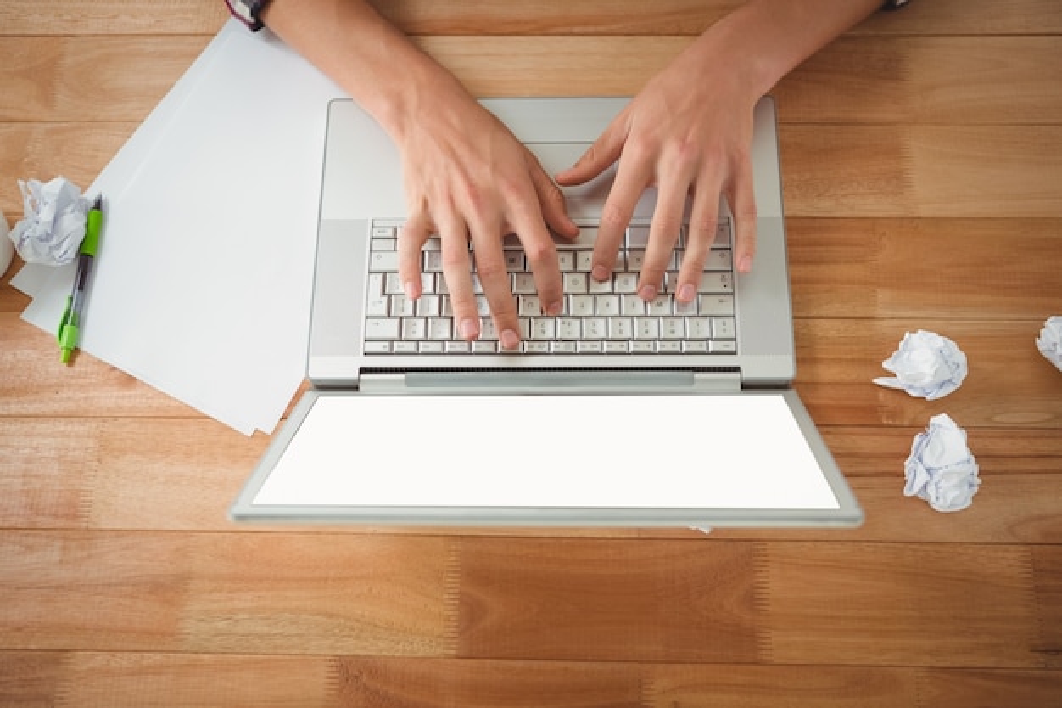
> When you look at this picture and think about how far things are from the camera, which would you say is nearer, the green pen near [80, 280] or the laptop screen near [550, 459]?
The laptop screen
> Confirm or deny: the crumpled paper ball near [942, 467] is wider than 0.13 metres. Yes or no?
No
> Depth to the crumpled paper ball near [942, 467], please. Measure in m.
Around 0.692 metres
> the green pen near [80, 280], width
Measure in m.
Around 0.011 metres
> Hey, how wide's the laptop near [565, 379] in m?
Around 0.356 metres
